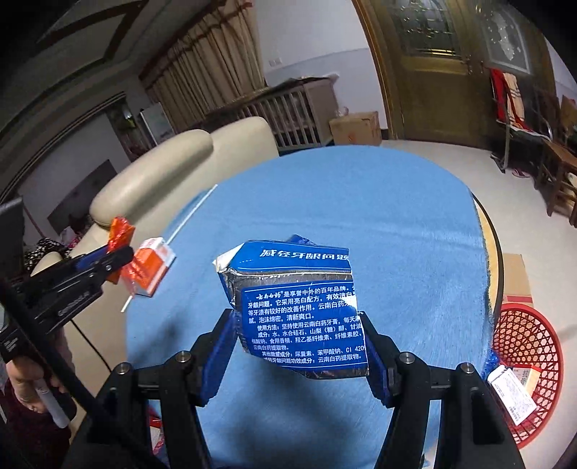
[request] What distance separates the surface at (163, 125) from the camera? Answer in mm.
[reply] Approx. 3271 mm.
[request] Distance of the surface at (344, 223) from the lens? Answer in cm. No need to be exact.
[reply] Approx. 39 cm.
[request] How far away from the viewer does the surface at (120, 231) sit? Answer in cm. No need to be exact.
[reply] Approx. 17 cm.
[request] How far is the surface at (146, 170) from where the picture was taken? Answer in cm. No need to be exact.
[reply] Approx. 56 cm.
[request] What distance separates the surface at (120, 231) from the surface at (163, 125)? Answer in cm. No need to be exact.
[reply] Approx. 463 cm.
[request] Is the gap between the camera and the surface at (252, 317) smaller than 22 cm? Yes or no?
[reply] Yes.
